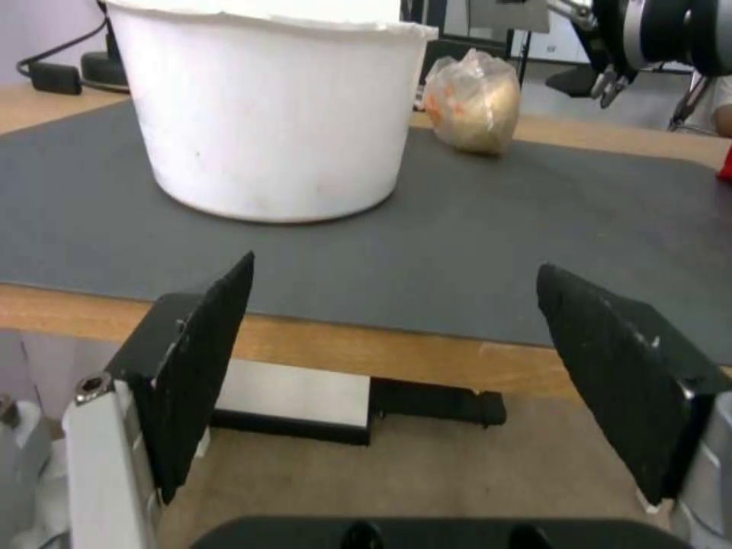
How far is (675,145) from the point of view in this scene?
2.107 feet

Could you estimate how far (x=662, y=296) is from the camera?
0.218 metres

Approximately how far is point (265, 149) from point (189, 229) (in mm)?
64

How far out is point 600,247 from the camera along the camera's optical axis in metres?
0.263

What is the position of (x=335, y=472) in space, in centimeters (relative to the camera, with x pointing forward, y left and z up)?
(108.3, 8.6, -43.2)

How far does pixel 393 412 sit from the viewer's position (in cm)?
125.3

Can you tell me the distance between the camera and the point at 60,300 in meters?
0.183

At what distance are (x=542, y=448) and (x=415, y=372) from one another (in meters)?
1.230

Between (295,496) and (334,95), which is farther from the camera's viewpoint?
(295,496)

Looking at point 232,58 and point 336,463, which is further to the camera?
point 336,463

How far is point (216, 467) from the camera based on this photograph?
1.062 meters

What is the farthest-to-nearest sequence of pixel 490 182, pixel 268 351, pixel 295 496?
pixel 295 496, pixel 490 182, pixel 268 351

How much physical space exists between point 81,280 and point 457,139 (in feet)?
1.186

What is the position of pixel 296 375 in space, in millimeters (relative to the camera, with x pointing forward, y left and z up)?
(1137, 211, -230)

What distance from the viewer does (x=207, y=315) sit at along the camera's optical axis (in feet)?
0.326

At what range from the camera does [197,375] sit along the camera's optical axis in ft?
0.309

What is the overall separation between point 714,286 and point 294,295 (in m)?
0.261

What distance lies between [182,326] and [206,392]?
17mm

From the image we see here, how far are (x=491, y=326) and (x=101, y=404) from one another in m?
0.159

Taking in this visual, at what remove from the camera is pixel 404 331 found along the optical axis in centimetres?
17.8

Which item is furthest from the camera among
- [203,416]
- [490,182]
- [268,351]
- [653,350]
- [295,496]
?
[295,496]

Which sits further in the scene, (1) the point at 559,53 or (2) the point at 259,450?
(1) the point at 559,53

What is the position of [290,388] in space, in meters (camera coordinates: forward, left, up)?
(1.154, 0.233, -0.264)
